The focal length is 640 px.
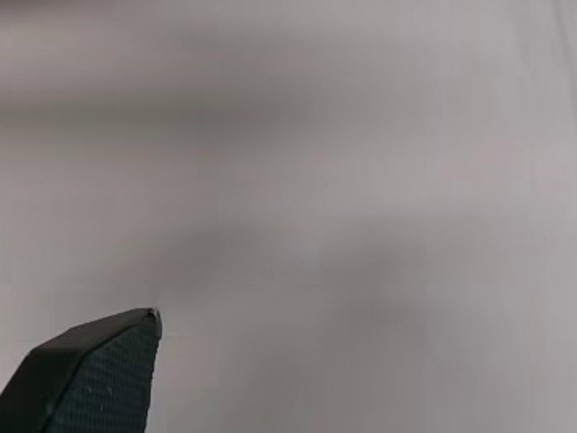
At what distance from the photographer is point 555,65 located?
22.2 cm

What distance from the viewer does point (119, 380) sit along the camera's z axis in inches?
3.31

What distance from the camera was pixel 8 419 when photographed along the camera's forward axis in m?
0.07

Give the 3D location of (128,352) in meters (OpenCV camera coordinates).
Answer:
(-0.022, 0.019, 0.088)

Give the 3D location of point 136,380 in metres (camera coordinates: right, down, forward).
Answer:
(-0.022, 0.023, 0.091)

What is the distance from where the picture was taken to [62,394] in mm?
68

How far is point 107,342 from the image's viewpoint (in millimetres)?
81

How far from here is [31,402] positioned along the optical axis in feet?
0.22

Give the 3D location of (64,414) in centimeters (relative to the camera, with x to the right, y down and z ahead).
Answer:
(-2.4, 2.1, 6.7)

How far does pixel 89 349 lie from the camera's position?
0.08m

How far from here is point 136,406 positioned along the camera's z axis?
91 millimetres

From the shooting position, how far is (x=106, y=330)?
0.09m
